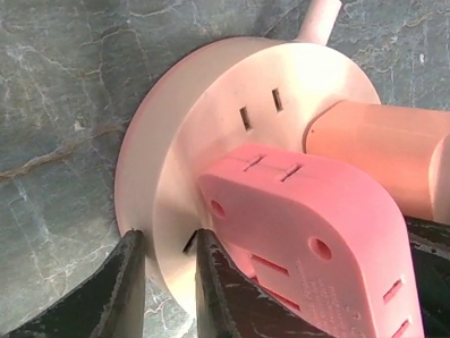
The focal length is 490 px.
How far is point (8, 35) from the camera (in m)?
0.133
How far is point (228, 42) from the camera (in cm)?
16.3
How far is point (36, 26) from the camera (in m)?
0.136
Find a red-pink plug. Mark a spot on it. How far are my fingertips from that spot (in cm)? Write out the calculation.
Where the fingertips would meet: pixel (167, 243), depth ≈ 14.9 cm
Red-pink plug: pixel (308, 219), depth ≈ 10.9 cm
Ahead = object depth - fingertip depth = 10.9 - 14.9 = -4.0 cm
Right of the fingertips ≈ 3.2 cm
Down from the fingertips ≈ -1.0 cm
Straight-line distance = sqrt(ahead^2 + right^2 + down^2) = sqrt((-4.0)^2 + 3.2^2 + (-1.0)^2) = 5.2 cm
